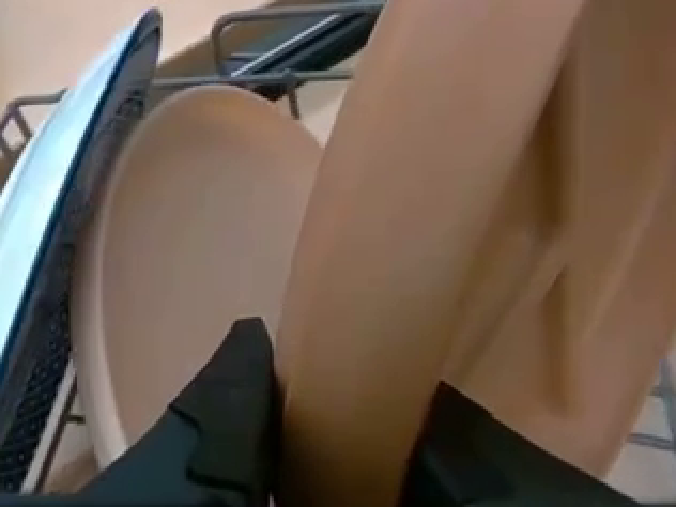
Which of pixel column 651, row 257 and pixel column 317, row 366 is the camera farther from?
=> Pixel column 651, row 257.
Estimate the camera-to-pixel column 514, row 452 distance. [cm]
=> 6.8 cm.
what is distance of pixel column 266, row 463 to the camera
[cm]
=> 7.0 cm.
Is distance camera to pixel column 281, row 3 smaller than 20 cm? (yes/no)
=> No.
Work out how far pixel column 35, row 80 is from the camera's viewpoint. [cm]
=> 50.2 cm.
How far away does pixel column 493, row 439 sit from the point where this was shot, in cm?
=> 7.1 cm.
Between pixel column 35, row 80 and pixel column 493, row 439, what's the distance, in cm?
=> 52.0 cm.
